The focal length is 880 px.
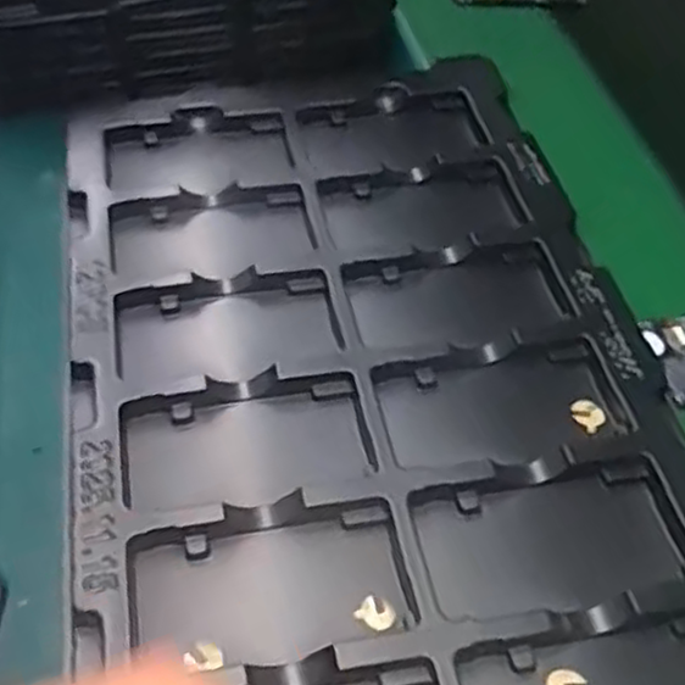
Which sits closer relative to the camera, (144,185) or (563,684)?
(563,684)

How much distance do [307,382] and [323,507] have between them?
81 millimetres

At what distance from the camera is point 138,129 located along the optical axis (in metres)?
0.632

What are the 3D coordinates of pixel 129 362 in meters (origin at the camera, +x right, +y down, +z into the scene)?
(-0.129, 0.012, 0.526)

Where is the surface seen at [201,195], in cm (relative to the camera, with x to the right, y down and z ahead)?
(-9.7, -10.0, 59.8)

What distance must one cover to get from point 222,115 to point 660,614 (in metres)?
0.441

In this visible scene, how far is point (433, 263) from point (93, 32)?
0.305 m

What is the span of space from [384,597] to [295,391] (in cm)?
12.9

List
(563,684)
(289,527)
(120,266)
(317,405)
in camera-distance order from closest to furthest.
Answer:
(563,684), (289,527), (317,405), (120,266)

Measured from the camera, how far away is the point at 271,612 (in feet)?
1.366

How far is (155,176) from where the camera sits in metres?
0.596

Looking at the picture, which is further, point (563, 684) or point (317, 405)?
point (317, 405)

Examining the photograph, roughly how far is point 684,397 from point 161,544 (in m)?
0.317

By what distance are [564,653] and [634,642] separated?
34mm

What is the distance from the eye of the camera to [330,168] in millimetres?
618

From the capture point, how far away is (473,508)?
0.455 m

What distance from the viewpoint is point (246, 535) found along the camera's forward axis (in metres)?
0.436

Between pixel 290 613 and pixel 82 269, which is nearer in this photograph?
pixel 290 613

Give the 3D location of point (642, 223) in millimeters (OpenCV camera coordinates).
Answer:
(331, -131, 984)

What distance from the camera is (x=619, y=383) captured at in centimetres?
50.2

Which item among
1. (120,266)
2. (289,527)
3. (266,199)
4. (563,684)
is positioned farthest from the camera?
(266,199)

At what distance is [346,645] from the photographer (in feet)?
1.317

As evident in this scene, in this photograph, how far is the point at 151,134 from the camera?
2.072 feet
